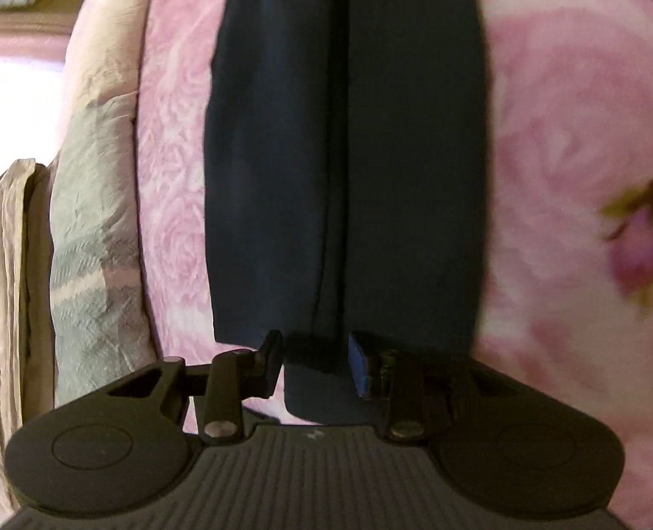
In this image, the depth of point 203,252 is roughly 10.5 inches.
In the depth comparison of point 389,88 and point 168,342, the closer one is point 389,88.
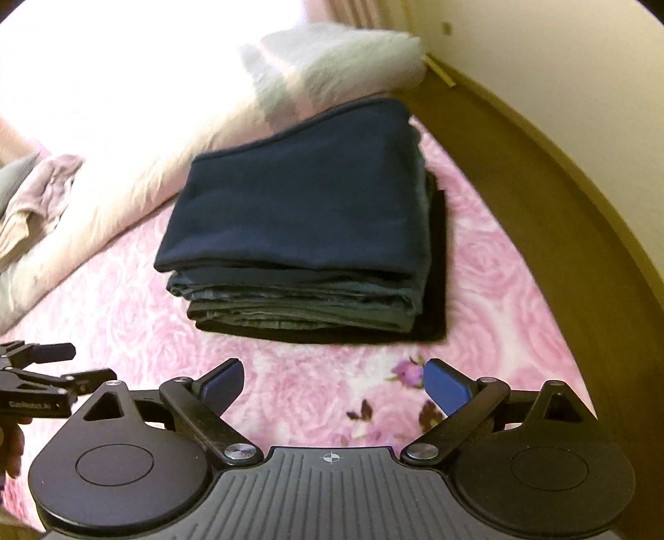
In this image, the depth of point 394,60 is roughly 21.9 inches.
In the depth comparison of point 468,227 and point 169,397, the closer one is point 169,397.
